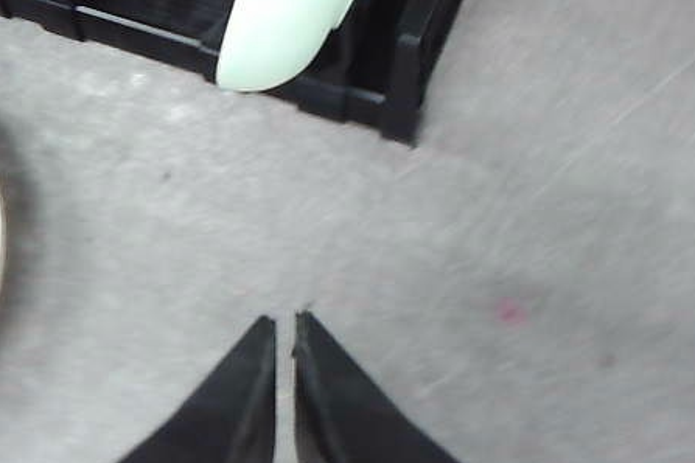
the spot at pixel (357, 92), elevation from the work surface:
0.8 in
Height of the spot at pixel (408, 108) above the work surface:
1.2 in
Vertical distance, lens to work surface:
11.1 in
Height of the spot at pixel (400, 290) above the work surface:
0.0 in
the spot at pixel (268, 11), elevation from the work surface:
4.7 in
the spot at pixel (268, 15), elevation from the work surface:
4.7 in
